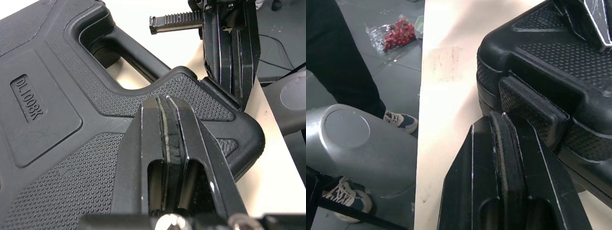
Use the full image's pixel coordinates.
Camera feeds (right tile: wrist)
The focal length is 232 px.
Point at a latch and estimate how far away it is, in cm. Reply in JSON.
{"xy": [532, 109], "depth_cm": 8.4}
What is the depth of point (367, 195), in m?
0.802
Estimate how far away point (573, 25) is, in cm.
8.7
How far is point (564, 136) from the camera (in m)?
0.081
